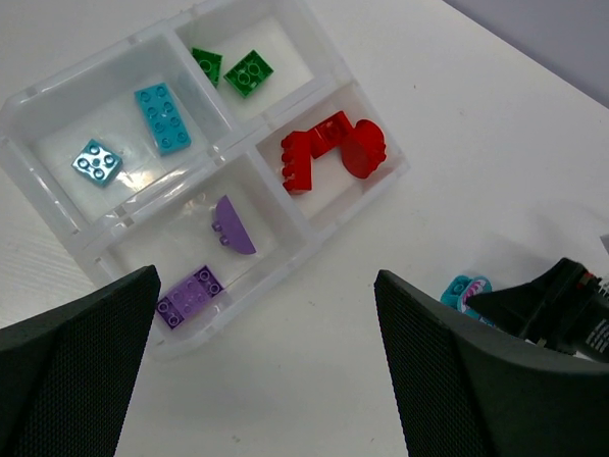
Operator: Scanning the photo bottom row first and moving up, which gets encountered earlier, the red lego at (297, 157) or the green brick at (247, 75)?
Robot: The red lego
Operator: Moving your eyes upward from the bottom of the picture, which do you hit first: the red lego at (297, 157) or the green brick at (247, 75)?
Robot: The red lego
